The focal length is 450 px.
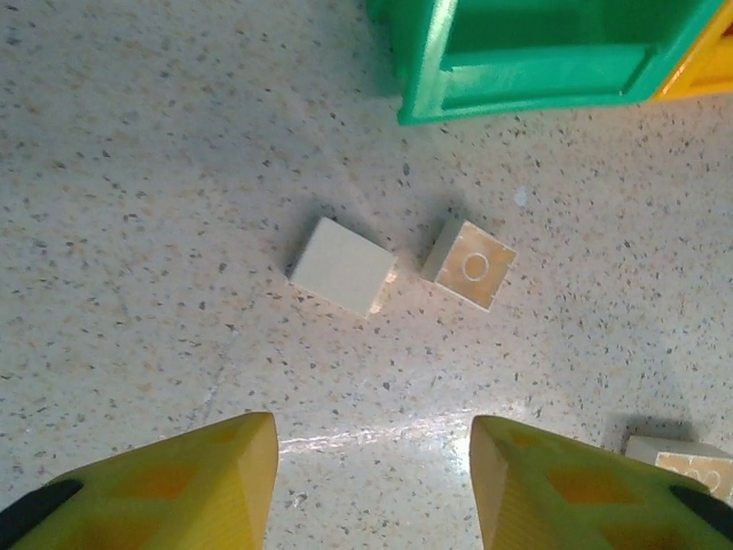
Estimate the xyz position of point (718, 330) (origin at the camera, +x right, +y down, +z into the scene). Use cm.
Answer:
(21.8, 3.5, 27.3)

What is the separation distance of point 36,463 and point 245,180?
14.8 cm

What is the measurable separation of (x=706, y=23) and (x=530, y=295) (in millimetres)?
134

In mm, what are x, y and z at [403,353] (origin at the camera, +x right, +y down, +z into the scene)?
(18, 39, 221)

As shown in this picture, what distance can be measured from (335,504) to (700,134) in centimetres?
28.5

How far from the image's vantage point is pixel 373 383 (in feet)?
0.718

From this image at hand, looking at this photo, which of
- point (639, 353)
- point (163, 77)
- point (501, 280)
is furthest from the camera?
point (639, 353)

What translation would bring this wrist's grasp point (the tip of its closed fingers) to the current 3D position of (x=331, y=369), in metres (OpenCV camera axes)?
(-0.018, 0.011, 0.119)

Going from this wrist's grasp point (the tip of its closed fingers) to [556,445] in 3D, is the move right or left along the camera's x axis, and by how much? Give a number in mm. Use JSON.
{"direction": "right", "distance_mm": 31}

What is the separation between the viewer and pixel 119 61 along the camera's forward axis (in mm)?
175

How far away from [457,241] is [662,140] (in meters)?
0.146

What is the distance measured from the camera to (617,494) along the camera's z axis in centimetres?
6.2

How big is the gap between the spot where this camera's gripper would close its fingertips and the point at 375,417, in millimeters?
133

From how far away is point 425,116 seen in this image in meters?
0.177

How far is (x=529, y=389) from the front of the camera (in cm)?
24.2

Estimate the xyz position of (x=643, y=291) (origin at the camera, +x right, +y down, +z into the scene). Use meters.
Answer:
(0.159, 0.010, 0.254)

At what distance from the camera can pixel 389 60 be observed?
202 mm

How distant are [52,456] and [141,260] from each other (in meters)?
0.091

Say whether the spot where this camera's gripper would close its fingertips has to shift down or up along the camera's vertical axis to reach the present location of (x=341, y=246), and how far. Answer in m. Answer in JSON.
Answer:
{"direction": "up", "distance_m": 0.046}

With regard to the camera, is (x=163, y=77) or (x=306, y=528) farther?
(x=306, y=528)

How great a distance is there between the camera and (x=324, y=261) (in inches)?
7.49

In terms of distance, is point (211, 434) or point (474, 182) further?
point (474, 182)

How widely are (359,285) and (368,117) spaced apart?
0.252ft

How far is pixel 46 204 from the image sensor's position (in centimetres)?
17.5

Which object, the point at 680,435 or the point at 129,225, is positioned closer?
the point at 129,225

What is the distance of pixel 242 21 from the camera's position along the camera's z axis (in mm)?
185

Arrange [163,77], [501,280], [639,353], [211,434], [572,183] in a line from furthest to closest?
1. [639,353]
2. [572,183]
3. [501,280]
4. [163,77]
5. [211,434]
